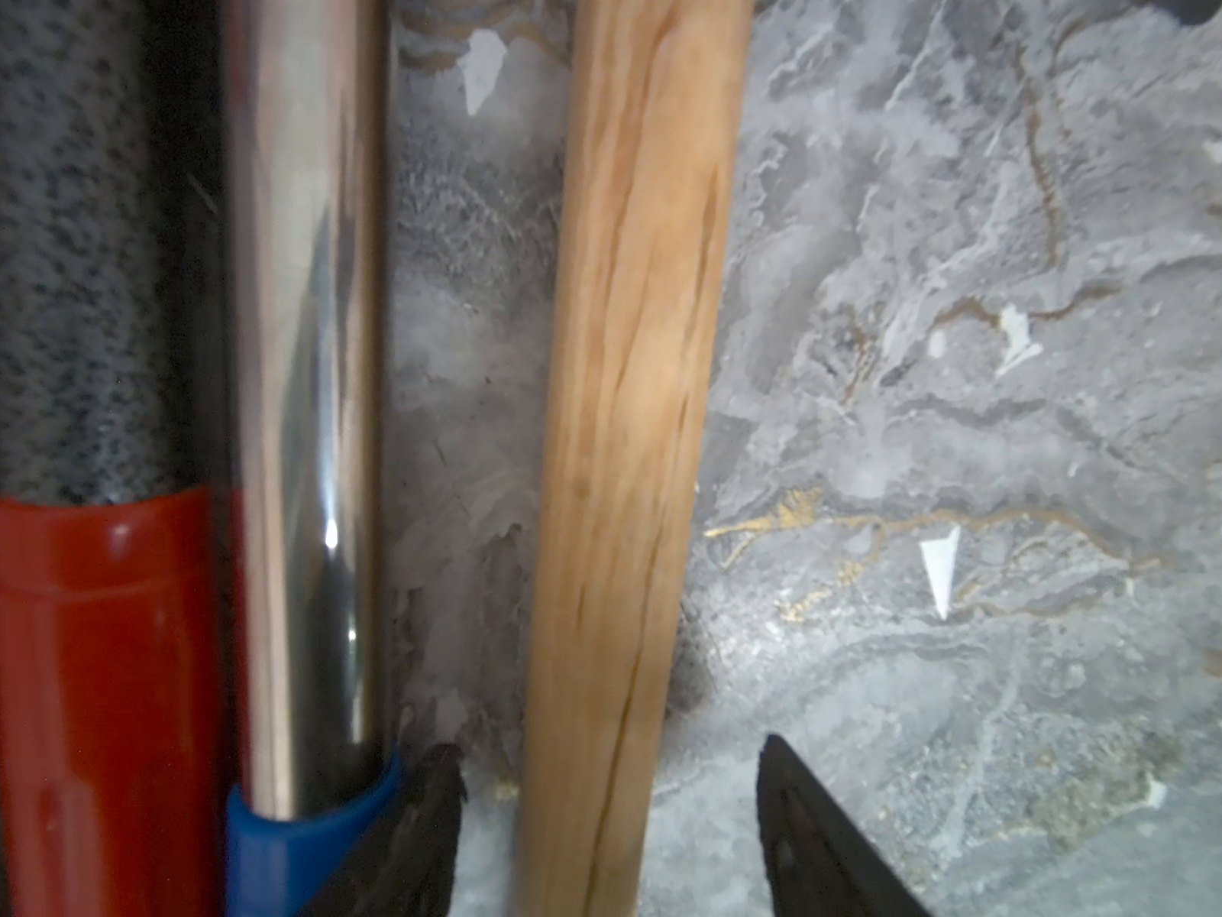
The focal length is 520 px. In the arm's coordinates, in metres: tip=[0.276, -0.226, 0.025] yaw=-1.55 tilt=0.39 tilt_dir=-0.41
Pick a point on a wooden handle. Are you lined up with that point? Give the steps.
Wooden handle: pixel (658, 52)
Going straight down, the gripper lands at: (609, 760)
Gap right in the picture ≈ 0.004 m
Gap up in the picture ≈ 0.104 m
Picture right, in the arm's axes = (cos(yaw), sin(yaw)) = (cos(-1.55), sin(-1.55)) = (0.021, -1.000)
Picture up, in the arm's axes = (-sin(yaw), cos(yaw)) = (1.000, 0.021)
Move = gap right · picture right + gap up · picture up = 0.004 · (0.021, -1.000) + 0.104 · (1.000, 0.021) = (0.104, -0.002) m
Target = tip + move = (0.276, -0.226) + (0.104, -0.002) = (0.380, -0.228) m
Distance to move = √(0.104² + (-0.002)²) = 0.104 m
Lined up (within 0.02 m)? 0.104 ≥ 0.02, so no
